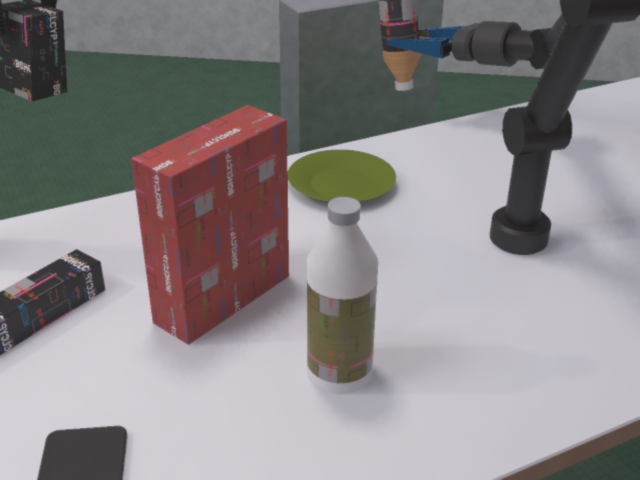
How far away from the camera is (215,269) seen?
0.900 metres

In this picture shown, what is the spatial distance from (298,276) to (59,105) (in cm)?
285.5

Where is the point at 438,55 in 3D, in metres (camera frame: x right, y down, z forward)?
(0.183, -0.284, 1.291)

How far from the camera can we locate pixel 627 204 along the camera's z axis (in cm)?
116.8

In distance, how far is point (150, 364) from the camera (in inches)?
34.86

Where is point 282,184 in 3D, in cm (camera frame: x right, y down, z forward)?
(-4.2, -6.2, 93.9)

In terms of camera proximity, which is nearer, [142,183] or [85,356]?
[142,183]

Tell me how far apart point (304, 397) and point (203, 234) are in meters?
0.196

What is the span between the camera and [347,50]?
7.797 ft

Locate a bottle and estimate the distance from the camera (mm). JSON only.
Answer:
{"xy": [395, 29], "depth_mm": 1360}

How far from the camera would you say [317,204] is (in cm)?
116.1

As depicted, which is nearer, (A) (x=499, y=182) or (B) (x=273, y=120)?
(B) (x=273, y=120)

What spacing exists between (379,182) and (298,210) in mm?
130

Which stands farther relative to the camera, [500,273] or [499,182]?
[499,182]

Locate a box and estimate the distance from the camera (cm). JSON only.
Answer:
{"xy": [214, 220], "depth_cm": 86.9}

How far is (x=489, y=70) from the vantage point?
3902 millimetres

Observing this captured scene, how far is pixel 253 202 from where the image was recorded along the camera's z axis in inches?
35.81

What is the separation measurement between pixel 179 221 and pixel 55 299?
0.206 m

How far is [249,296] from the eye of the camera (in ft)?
3.175
